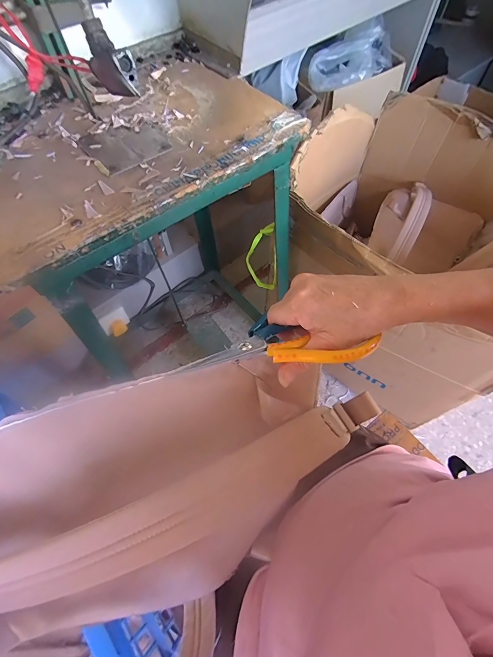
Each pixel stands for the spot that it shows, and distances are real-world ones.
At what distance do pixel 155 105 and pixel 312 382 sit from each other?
0.51 m

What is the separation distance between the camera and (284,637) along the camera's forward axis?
299 mm

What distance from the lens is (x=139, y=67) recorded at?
0.59 metres

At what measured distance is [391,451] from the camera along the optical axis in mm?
421

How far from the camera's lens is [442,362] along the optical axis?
2.357 ft

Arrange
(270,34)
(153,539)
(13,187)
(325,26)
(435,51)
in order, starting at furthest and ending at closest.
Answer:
1. (435,51)
2. (325,26)
3. (270,34)
4. (13,187)
5. (153,539)

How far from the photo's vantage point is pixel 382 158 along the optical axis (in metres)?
1.00

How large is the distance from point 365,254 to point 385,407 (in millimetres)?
581

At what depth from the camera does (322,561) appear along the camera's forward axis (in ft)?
1.01

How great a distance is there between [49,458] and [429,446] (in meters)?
1.09

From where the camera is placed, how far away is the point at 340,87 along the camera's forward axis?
1.13 meters

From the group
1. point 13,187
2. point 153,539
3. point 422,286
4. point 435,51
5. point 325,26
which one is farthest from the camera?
point 435,51

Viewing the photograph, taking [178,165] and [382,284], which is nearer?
[382,284]

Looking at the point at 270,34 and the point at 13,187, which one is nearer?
the point at 13,187

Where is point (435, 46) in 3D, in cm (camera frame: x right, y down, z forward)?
(95.9, -143.0, 164.1)

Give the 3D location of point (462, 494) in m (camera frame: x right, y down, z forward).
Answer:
(0.160, 0.123, 0.239)

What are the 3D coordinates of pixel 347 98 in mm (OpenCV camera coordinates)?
(366, -834, 1173)

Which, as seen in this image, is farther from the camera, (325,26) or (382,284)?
(325,26)

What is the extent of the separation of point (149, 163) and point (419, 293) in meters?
0.38

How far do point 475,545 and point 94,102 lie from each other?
70.7 cm

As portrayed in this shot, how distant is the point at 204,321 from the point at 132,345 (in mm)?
273

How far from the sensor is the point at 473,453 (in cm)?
99.3

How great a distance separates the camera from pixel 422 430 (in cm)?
103.0
